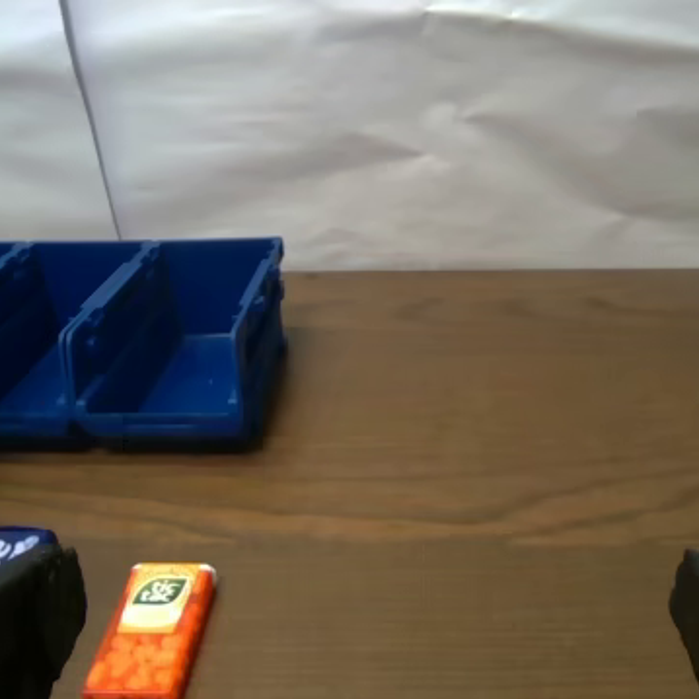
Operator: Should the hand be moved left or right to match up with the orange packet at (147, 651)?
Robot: left
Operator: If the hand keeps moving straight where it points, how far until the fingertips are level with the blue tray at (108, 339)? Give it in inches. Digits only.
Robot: 10.7
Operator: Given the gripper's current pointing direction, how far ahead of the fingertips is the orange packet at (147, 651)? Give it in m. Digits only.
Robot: 0.094
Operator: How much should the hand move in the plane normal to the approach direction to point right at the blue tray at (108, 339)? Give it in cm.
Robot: 17.4 left, then 10.1 down
